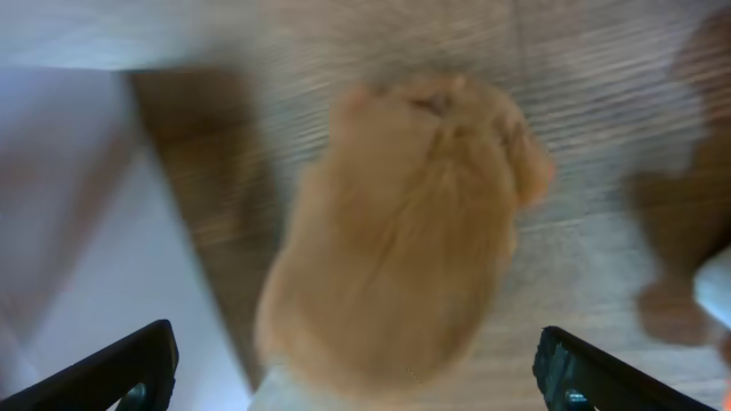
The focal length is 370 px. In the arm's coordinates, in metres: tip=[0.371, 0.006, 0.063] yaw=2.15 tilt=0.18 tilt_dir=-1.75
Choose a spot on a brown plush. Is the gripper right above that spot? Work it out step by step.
Brown plush: at (435, 163)
Going straight down, the gripper lands at: (385, 229)
Offset right in the image ≈ 0.021 m
Offset up in the image ≈ 0.033 m
Image right, in the arm's axes = (cos(yaw), sin(yaw)) = (cos(2.15), sin(2.15)) = (-0.547, 0.837)
Image up, in the arm's axes = (-sin(yaw), cos(yaw)) = (-0.837, -0.547)
Move = offset right * image right + offset up * image up = 0.021 * (-0.547, 0.837) + 0.033 * (-0.837, -0.547) = (-0.039, 0.000) m
New position = tip + move = (0.371, 0.006) + (-0.039, 0.000) = (0.332, 0.006) m
Distance to move = sqrt((-0.039)^2 + 0.000^2) = 0.039 m
Lined up (within 0.02 m)? 0.039 >= 0.02, so no
